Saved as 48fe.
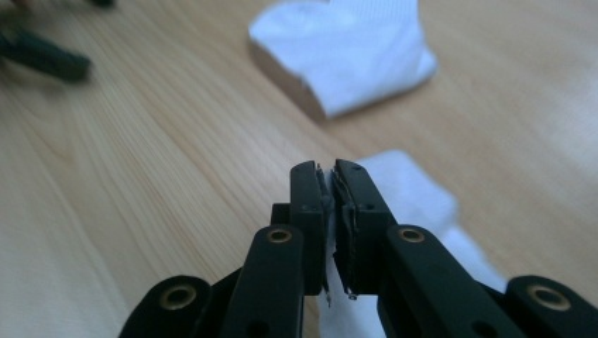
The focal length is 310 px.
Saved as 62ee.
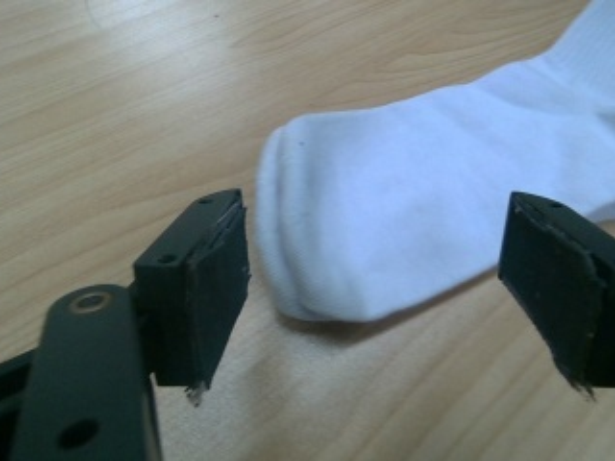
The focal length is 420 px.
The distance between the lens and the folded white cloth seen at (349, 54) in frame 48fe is 0.208 meters.
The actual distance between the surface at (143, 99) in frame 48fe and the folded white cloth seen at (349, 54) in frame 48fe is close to 0.146 meters.
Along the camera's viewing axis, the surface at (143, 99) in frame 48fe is 0.213 meters out.
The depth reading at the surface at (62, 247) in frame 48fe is 0.166 meters.
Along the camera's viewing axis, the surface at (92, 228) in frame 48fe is 0.170 meters out.
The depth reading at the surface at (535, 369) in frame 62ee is 0.130 meters.
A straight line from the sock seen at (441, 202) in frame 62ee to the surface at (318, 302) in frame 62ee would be 0.062 meters long.
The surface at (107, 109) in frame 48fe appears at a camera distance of 0.210 meters.
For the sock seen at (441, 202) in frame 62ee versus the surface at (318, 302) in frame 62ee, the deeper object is the sock seen at (441, 202) in frame 62ee.
